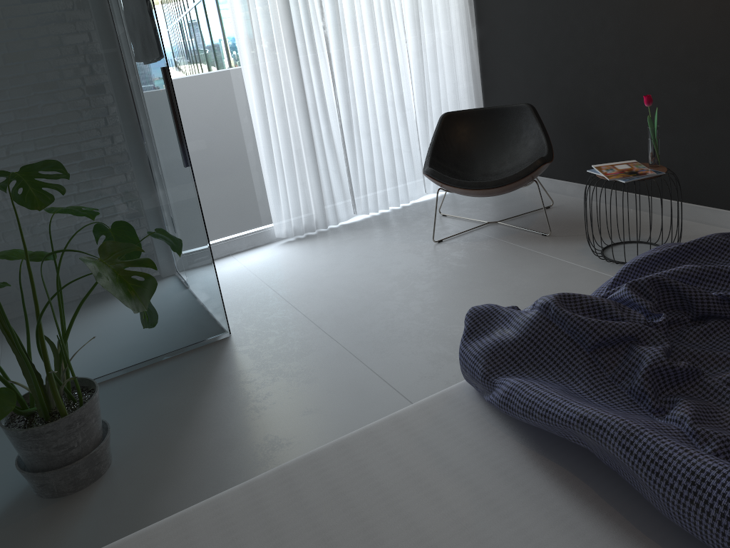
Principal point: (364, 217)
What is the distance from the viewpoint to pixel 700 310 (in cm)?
142

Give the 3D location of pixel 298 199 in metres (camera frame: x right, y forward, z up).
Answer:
(-0.45, 4.26, 0.12)

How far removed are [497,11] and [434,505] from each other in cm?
394

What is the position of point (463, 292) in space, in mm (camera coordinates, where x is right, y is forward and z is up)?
(481, 3090, -365)

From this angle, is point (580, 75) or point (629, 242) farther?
point (580, 75)

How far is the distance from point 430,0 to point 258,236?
2046 mm

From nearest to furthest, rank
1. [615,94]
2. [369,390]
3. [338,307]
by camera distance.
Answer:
[369,390], [338,307], [615,94]

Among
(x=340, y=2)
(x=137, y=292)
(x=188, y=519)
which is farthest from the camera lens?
(x=340, y=2)

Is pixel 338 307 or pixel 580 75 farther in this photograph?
pixel 580 75

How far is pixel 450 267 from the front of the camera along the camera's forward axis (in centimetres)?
342

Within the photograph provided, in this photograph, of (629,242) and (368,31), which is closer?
(629,242)

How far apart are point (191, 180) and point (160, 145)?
0.20 metres

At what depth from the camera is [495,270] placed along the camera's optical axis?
3.29 metres

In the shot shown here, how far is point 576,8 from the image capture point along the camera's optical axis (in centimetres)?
385

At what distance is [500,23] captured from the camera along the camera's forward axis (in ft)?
14.7

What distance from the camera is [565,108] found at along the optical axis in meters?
4.14

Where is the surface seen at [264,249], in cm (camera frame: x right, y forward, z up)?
(-67, 421, -21)

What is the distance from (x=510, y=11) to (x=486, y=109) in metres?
0.77

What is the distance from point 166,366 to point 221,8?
7.44ft

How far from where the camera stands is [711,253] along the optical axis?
162 cm

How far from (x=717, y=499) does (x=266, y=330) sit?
7.72 feet

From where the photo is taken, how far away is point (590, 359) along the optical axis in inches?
51.7

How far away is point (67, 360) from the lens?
2018mm
